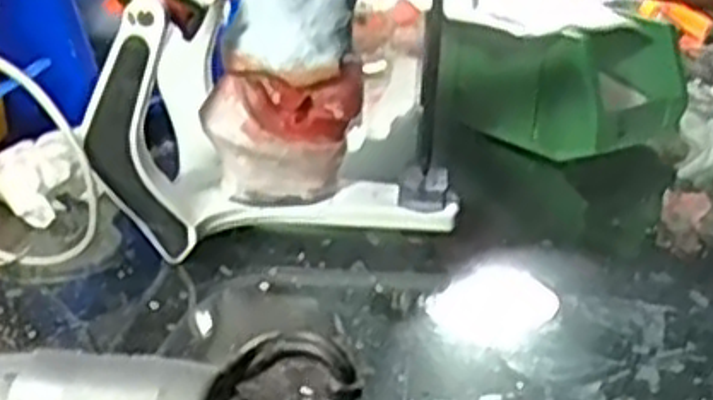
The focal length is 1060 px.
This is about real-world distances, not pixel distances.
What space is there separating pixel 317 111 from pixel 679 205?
0.229 meters

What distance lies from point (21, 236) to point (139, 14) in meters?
0.168

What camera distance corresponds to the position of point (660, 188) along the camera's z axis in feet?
2.292

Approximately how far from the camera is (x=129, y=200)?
1.668 feet

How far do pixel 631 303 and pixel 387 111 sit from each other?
0.579 m

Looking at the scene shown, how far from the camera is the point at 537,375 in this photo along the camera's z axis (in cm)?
44.8

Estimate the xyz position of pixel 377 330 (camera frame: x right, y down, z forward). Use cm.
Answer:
(0.9, 5.9, 48.0)

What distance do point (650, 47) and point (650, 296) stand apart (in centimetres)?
27.0

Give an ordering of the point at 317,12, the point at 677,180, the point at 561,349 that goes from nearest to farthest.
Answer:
the point at 561,349, the point at 317,12, the point at 677,180

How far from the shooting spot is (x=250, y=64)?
0.519m

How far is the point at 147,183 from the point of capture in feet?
1.652

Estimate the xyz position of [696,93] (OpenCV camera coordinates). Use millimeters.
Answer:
(308, -97, 953)

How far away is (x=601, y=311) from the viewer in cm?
50.4

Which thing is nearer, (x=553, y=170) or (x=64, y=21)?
(x=64, y=21)

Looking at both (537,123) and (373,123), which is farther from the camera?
(373,123)

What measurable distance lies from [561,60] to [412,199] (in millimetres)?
197

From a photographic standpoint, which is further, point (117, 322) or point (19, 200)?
point (19, 200)

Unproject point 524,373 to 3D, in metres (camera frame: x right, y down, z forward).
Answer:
(0.072, 0.074, 0.450)

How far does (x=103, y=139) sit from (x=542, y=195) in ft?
1.151

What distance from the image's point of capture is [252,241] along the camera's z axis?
1.846ft

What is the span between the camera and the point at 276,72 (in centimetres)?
51.8

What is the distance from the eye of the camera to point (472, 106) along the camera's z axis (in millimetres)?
781

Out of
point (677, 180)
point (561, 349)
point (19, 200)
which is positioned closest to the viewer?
point (561, 349)
